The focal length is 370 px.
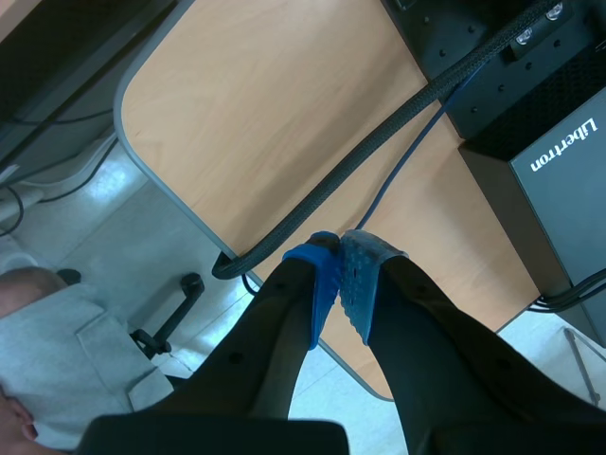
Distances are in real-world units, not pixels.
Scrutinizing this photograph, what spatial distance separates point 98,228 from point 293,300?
1.107m

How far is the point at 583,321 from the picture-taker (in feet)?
1.242

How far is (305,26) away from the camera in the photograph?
29.9 centimetres

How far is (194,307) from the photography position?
1.173m

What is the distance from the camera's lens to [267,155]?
0.330 meters

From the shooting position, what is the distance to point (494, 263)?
0.412 m

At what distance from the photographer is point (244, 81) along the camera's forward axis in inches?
12.03

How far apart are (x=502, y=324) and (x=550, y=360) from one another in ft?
4.712

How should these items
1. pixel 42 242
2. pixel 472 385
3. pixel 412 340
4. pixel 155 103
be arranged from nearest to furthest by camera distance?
pixel 472 385 → pixel 412 340 → pixel 155 103 → pixel 42 242

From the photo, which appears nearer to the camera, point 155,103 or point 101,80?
point 155,103

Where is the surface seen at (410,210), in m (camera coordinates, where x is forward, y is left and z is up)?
(0.373, -0.104, 0.024)

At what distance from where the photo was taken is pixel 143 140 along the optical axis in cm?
31.0

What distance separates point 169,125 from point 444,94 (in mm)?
228

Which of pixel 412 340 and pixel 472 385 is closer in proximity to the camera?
pixel 472 385

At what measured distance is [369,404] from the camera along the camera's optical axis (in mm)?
1459

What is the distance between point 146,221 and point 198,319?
0.359m

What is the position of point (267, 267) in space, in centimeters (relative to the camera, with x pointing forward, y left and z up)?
(36.5, 3.8, -3.2)

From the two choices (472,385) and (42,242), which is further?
(42,242)

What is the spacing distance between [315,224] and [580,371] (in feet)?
6.011

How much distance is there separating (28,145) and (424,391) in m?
0.657

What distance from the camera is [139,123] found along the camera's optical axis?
0.304m

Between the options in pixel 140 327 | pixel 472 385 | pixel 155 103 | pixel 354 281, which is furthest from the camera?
pixel 140 327

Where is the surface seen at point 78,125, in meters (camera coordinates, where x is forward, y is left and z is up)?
(0.651, 0.403, 0.193)
